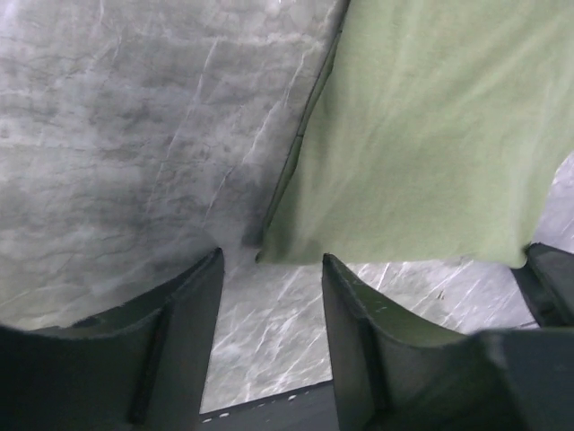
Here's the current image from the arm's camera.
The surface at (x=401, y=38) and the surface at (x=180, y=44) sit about 8.8 cm from each other.
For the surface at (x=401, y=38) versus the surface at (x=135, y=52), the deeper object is the surface at (x=401, y=38).
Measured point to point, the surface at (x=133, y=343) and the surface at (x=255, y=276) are 10.7 cm apart.
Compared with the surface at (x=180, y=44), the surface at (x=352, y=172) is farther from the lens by 4.7 cm.
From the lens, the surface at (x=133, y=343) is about 6.3 cm away.
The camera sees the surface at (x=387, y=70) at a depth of 14.1 cm.
